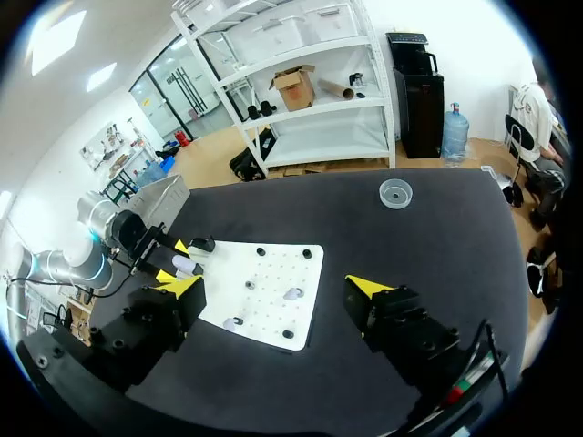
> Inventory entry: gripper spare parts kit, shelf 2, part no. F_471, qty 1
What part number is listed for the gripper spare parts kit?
The part number listed is F_471.
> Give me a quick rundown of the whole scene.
A wide-angle view over a dark table in a bright workshop or lab, with black gripper jaws with yellow tips in the foreground. A white board with small dark pieces on it and a round clear dish sit on the table, and a robot arm is at the left. Behind the table are white shelves with a cardboard box, a large water bottle on the floor and a person seated at the right.
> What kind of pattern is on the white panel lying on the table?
It has a grid of small dots or holes across its surface.
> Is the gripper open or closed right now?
Open, jaws wide apart
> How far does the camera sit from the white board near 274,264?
about 297 millimeters
